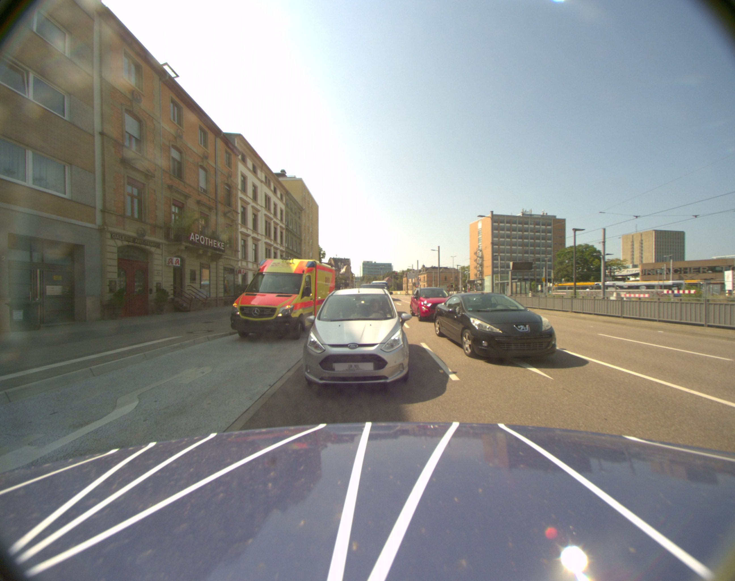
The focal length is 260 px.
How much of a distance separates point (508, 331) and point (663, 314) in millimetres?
9552

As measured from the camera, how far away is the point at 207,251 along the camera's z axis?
19.1 m

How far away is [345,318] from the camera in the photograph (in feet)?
19.3

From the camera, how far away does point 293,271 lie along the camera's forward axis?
8.86 m

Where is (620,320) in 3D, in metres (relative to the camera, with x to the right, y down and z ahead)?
(11.11, 1.19, 11.41)

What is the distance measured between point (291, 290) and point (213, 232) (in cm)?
1571

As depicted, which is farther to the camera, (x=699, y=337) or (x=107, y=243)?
(x=107, y=243)

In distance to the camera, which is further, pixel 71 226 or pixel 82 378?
pixel 71 226

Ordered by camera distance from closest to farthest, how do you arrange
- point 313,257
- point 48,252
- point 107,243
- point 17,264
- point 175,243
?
point 17,264, point 48,252, point 107,243, point 175,243, point 313,257

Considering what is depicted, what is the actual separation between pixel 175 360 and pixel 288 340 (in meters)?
3.12

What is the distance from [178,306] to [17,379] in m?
14.3

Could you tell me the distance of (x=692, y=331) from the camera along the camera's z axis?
8.75m

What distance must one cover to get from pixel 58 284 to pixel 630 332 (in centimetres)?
2379

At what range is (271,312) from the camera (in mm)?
7266

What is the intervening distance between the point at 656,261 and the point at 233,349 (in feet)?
289

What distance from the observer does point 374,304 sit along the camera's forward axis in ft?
17.3

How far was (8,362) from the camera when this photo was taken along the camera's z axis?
221 inches

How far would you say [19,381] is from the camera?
4203 mm

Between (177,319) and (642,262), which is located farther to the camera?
(642,262)

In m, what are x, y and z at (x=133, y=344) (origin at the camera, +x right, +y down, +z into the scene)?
(-6.60, 1.43, 7.25)

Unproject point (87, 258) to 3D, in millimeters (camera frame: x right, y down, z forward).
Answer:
(-13206, -1629, 12102)

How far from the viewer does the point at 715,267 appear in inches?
2125

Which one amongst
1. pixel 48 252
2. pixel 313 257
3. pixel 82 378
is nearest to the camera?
pixel 82 378
